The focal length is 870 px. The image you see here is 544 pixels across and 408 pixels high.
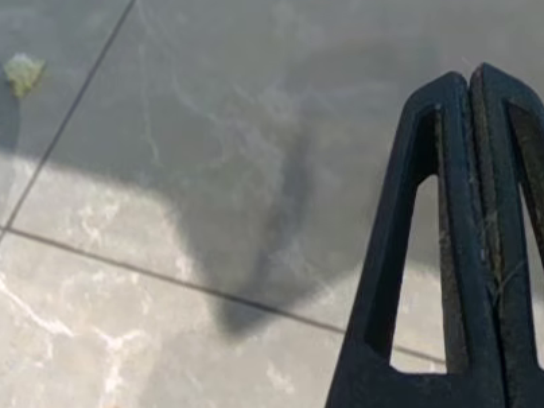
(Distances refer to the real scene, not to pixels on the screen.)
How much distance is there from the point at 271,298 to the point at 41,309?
0.706 ft

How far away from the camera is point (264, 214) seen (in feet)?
2.703

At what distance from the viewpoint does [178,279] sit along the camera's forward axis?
0.819 m

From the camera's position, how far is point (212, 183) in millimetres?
850

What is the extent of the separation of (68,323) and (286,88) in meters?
0.301

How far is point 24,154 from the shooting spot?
0.911m

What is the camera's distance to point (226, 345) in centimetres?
78.3

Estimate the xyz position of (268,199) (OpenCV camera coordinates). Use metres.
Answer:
(0.001, -0.005, 0.829)

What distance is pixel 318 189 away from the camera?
2.691 feet

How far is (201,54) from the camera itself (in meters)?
0.912

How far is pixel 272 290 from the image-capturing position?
793 millimetres

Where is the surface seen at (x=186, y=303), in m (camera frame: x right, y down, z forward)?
(-0.072, 0.088, 0.807)

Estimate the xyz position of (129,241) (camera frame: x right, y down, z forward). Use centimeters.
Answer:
(-12.8, 3.4, 84.6)

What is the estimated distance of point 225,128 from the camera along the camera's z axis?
871 mm
